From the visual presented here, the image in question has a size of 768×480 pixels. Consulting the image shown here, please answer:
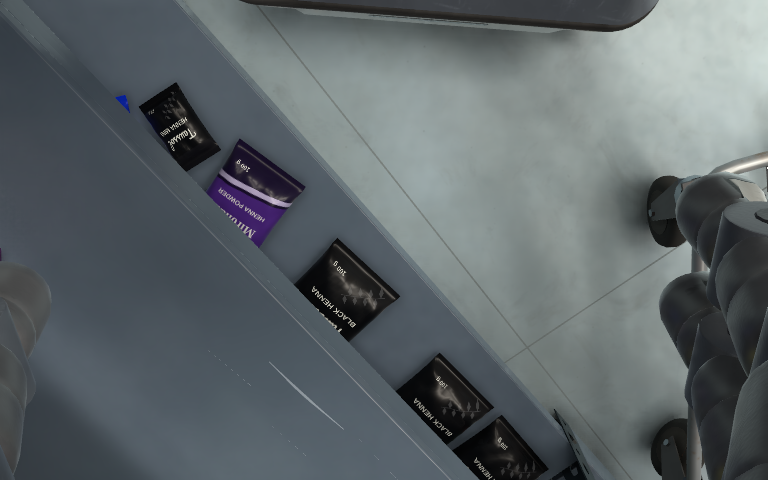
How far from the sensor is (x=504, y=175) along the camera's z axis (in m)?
0.87

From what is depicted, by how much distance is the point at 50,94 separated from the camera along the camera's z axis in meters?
0.36

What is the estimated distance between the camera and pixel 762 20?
806mm

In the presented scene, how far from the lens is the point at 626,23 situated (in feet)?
2.06

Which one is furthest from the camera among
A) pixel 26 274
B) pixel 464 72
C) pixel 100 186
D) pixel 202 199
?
pixel 464 72

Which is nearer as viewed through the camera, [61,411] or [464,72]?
[61,411]

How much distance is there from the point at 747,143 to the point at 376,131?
530 millimetres

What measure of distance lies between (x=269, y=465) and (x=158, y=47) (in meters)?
0.55

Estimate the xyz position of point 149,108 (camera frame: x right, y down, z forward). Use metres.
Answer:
(-0.301, -0.169, 0.766)

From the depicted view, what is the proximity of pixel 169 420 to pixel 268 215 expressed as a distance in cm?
38.9

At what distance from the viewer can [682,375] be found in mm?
956

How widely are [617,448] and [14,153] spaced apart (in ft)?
3.17

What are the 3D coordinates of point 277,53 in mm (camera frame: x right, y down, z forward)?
(-148, -260, 830)

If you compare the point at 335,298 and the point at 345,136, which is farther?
the point at 345,136

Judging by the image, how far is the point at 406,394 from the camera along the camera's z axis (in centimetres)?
85.5

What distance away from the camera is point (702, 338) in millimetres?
109

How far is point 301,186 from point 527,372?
0.47 m

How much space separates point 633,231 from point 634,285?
0.09 meters

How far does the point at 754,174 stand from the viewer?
0.86 meters

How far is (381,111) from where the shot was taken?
850 mm

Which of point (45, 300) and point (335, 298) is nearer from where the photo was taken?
point (45, 300)

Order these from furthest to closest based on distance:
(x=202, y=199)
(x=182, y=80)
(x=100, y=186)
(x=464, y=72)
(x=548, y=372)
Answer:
(x=548, y=372) > (x=464, y=72) > (x=182, y=80) > (x=202, y=199) > (x=100, y=186)

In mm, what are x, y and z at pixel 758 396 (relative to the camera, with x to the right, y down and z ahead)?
(41, 17, 65)
